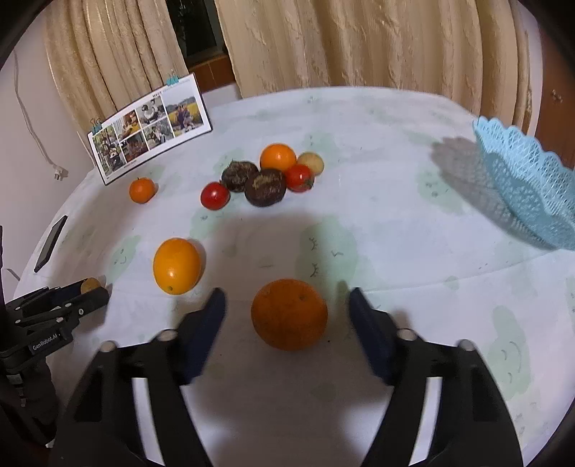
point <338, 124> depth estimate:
30.3 cm
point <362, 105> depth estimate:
35.5 cm
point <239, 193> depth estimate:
22.4 cm
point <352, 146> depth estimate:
25.0 cm
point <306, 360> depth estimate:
10.7 cm
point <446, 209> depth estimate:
15.6 cm
